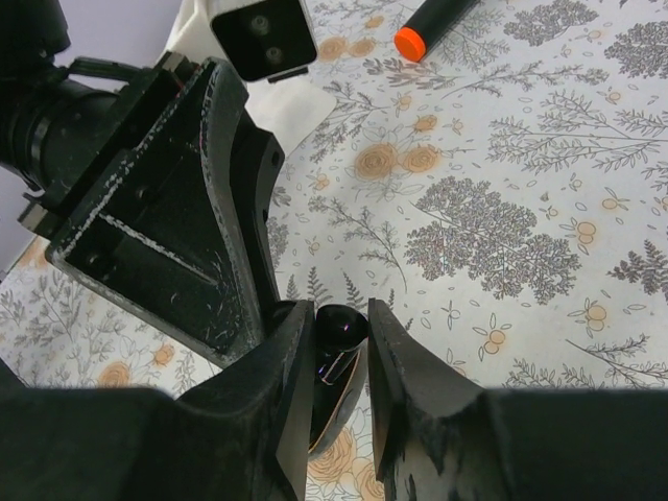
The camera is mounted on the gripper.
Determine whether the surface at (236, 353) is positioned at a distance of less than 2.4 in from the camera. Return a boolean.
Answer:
false
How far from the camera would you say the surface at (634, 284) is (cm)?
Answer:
27
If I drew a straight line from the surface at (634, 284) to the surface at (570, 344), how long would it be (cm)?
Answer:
5
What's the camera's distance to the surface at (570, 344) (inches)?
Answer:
11
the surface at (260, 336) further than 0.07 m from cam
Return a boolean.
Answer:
true
